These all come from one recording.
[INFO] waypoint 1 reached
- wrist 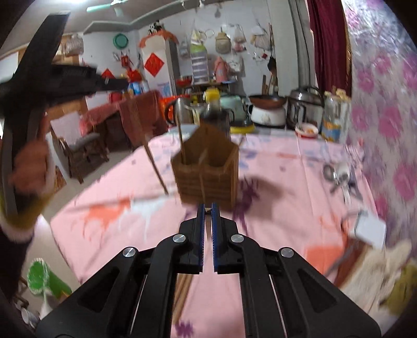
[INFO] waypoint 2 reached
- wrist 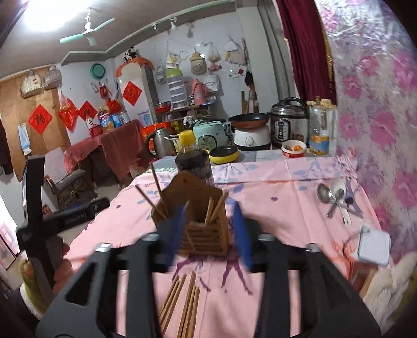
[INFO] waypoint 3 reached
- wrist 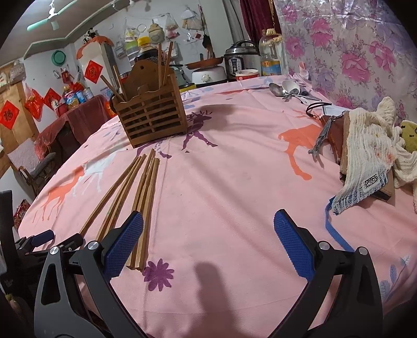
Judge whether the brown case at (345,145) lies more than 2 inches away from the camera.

Yep

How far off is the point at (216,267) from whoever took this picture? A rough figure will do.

5 inches

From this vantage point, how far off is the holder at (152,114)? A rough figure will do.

13 inches

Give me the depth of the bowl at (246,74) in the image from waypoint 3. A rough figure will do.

26 inches

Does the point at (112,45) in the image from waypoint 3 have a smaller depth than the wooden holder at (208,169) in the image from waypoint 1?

Nope

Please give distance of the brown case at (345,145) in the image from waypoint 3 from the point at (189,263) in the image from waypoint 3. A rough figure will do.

9 inches

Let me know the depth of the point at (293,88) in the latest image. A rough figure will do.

18 inches

